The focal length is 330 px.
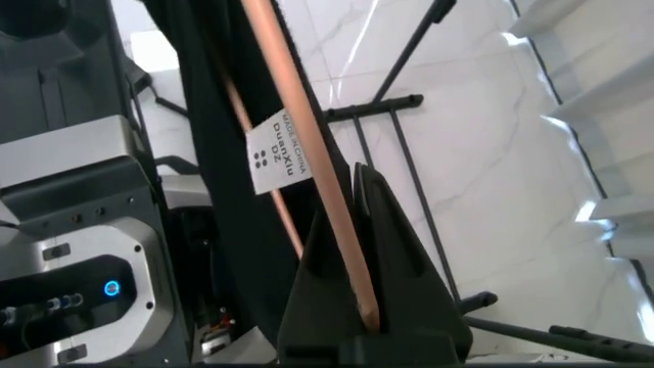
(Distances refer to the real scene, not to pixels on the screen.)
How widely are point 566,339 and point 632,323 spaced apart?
86.1 centimetres

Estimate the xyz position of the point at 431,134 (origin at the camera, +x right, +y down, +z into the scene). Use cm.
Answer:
(38.9, -18.0, 120.5)

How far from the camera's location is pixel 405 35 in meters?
1.293

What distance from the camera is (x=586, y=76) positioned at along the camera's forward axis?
1.212m

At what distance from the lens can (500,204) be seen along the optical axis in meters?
1.177

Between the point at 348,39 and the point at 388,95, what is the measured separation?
10.43 inches

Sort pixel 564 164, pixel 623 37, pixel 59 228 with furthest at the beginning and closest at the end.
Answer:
1. pixel 564 164
2. pixel 623 37
3. pixel 59 228

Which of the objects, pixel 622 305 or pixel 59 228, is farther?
pixel 622 305

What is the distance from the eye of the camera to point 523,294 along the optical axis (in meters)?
1.103

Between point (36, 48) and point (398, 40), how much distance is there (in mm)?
1162

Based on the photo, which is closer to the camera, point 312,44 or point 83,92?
point 83,92

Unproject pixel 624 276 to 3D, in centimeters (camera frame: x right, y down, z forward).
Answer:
(107.6, 33.2, 117.3)

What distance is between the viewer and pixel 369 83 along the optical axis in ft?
3.981

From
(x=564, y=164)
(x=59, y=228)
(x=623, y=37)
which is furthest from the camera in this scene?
(x=564, y=164)

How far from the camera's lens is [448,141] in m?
1.208

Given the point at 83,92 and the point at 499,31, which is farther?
the point at 499,31

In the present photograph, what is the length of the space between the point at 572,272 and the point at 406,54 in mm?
964

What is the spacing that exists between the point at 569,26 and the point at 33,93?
5.236ft

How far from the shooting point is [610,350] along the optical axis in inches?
20.31

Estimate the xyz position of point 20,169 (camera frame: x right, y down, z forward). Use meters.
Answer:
(-0.326, -0.016, 0.352)

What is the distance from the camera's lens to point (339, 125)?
1.152m

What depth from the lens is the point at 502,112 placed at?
1275mm

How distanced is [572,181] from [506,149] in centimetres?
28.6
